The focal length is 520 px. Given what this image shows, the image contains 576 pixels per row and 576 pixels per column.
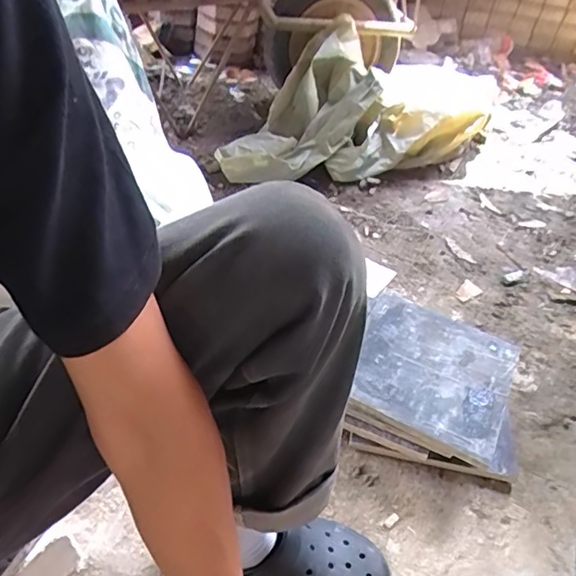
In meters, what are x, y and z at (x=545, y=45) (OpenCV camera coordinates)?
(1.196, -1.129, 2.437)

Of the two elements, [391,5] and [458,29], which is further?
[458,29]

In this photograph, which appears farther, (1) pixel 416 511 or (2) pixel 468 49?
(2) pixel 468 49

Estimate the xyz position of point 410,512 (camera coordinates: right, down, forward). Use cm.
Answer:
(17.4, 32.0, 74.6)

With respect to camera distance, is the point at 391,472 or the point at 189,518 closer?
the point at 189,518

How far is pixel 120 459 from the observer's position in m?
0.342

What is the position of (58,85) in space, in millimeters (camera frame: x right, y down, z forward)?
(-100, -88, 228)

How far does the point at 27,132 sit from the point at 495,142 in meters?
1.640

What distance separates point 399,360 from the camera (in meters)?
0.839

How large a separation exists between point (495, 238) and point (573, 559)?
78.8cm

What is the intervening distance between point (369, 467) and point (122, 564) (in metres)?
0.366

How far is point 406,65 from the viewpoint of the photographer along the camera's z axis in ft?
6.346

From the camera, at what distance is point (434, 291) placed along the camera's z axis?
1.111 m

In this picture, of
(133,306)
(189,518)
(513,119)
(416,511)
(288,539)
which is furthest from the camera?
(513,119)

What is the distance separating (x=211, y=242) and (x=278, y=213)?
1.93 inches

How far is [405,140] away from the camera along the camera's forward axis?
1.299 metres

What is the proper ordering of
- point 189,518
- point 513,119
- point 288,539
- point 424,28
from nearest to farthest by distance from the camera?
point 189,518
point 288,539
point 513,119
point 424,28

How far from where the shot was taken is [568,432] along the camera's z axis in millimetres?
897

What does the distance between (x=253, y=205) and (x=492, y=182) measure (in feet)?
4.753

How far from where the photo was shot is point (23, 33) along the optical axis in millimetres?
213

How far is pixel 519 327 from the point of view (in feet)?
3.546

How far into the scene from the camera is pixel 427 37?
2.003 meters

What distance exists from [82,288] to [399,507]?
632 millimetres
